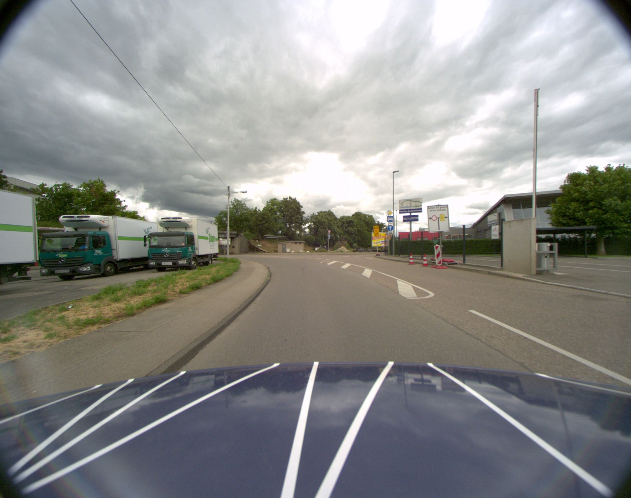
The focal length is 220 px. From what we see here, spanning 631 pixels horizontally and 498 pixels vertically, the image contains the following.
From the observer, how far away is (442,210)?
13.1 meters

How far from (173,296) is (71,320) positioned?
93.3 inches

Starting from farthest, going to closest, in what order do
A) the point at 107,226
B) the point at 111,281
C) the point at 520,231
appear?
the point at 107,226, the point at 111,281, the point at 520,231

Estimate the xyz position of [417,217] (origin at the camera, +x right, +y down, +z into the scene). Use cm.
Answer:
(1845, -621, 4066)

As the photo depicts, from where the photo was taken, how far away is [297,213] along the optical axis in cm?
7341

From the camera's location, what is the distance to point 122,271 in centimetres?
1389

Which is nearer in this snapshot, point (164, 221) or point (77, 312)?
point (77, 312)

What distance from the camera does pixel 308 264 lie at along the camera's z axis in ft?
68.7

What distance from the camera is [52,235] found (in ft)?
37.3

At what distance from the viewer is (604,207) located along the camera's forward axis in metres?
19.3

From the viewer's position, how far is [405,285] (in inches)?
347

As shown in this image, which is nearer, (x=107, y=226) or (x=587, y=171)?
(x=107, y=226)

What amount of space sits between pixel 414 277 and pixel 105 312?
11.1 m

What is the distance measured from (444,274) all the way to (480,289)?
352 cm

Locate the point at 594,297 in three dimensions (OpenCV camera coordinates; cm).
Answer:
(727, 122, 580)

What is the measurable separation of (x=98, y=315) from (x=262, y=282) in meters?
5.90

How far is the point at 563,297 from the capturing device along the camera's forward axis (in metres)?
6.05

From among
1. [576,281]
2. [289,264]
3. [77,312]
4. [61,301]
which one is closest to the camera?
[77,312]

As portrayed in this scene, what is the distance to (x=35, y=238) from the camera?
8779mm

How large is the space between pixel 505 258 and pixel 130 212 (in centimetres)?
6178

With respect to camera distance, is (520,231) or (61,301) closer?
(61,301)

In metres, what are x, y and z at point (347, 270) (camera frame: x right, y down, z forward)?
(2.08, 1.27, 15.15)

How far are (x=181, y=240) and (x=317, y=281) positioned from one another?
417 inches
